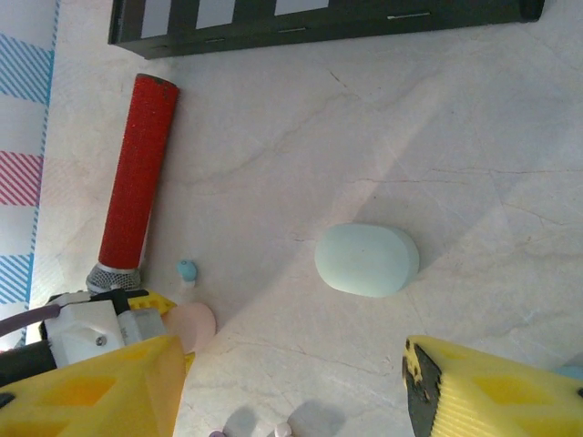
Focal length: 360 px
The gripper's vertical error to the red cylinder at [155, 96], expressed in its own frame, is 3 cm up.
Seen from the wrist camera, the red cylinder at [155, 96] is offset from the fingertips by 12 cm to the left.
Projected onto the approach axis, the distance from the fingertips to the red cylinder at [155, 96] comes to 27 cm.
